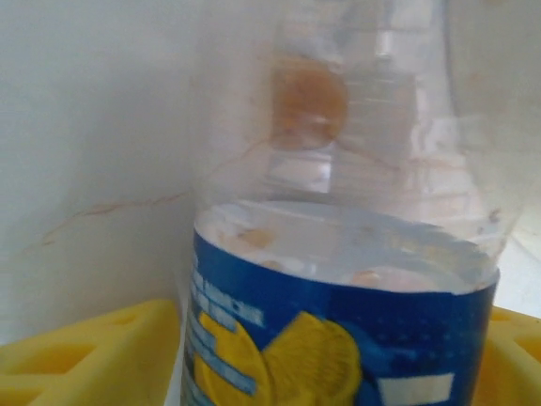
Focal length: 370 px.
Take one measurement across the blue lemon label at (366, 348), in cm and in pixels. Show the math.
Actual size ≈ 5.6 cm
Edges: (187, 319), (477, 366)
Apparent size = sqrt((477 - 187)^2 + (366 - 319)^2) = 294 px
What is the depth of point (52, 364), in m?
0.07
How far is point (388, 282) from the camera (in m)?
0.06
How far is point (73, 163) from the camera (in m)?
0.08
